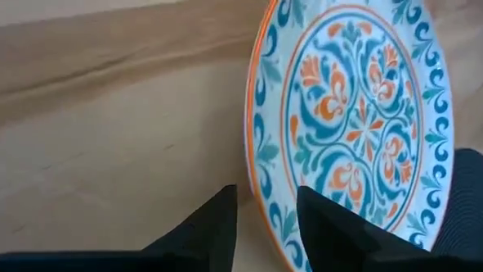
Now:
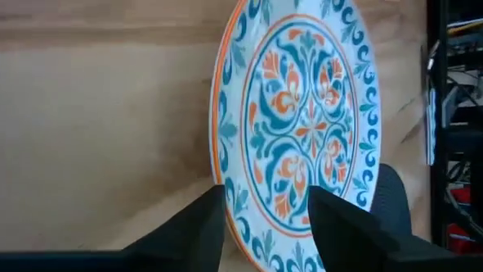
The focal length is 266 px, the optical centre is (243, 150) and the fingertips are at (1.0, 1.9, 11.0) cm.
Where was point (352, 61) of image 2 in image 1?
[409, 43]
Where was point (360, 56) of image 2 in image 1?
[418, 36]
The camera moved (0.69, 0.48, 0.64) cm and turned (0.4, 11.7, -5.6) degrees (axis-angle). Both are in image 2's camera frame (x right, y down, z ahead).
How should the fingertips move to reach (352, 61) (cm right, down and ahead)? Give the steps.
Same point in image 1: (409, 43)
Lens distortion: small
Without the rotation = (409, 43) rotated by (-0.4, -11.7, 5.6) degrees = (349, 68)
Shift in y = 68 − 61 = 7 px, too small to triangulate
Depth ≈ 21.2 cm
Right of the camera ≈ 8.8 cm
Down from the camera ≈ -7.2 cm
From the fingertips = (right, down, depth) − fingertips = (8.8, -7.2, 21.2) − (1.0, 1.9, 11.0) = (7.8, -9.1, 10.2) cm
Would the fingertips close on that exact spot? no
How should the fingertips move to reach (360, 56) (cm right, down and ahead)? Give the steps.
Same point in image 1: (418, 36)
Lens distortion: small
Without the rotation = (418, 36) rotated by (-0.4, -11.7, 5.6) degrees = (357, 63)
Shift in y = 63 − 56 = 7 px, too small to triangulate
Depth ≈ 21.5 cm
Right of the camera = (x − centre x) × depth / focal length = (360 − 243) × 21.5 / 266 = 9.5 cm
Down from the camera = (y − centre y) × depth / focal length = (56 − 150) × 21.5 / 266 = -7.6 cm
From the fingertips = (right, down, depth) − fingertips = (9.5, -7.6, 21.5) − (1.0, 1.9, 11.0) = (8.5, -9.5, 10.5) cm
Would the fingertips close on that exact spot? no
